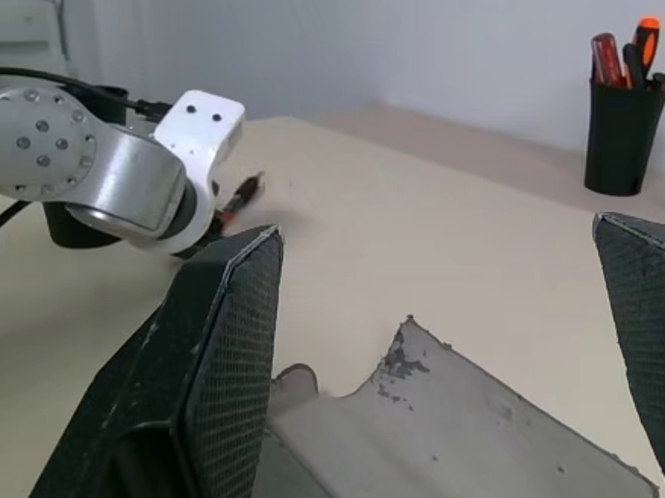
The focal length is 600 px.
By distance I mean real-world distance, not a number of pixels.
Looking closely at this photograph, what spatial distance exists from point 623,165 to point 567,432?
43.0cm

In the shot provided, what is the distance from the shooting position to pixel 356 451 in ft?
0.90

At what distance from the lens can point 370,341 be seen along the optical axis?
14.20 inches

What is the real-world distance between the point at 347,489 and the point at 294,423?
4.7 cm

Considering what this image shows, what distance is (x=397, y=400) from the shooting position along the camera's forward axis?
0.30 meters

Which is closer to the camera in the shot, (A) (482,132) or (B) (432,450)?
(B) (432,450)

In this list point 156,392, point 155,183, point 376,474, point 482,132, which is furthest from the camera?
point 482,132

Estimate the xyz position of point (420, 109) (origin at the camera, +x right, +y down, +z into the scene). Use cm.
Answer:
(13.9, -22.1, 92.3)

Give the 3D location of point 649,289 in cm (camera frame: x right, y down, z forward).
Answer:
(4.5, 0.6, 8.1)

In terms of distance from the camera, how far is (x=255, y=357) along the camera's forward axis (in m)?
0.09

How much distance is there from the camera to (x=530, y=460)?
0.25 metres

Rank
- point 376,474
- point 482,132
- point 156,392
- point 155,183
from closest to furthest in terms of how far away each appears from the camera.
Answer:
point 156,392 → point 376,474 → point 155,183 → point 482,132

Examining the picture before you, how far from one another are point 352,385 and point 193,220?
0.472ft

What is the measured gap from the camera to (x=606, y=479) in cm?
22.5

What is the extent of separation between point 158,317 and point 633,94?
1.943 feet

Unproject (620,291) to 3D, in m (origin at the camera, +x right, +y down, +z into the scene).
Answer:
(0.046, 0.007, 0.091)

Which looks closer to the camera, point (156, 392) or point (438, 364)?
point (156, 392)

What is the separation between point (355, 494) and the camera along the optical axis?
0.25 m

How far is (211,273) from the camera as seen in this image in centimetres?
7.9

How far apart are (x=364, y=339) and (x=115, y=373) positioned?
0.30 meters

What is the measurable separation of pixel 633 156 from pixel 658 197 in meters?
0.06

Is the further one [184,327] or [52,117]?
[52,117]

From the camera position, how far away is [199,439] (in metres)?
0.07
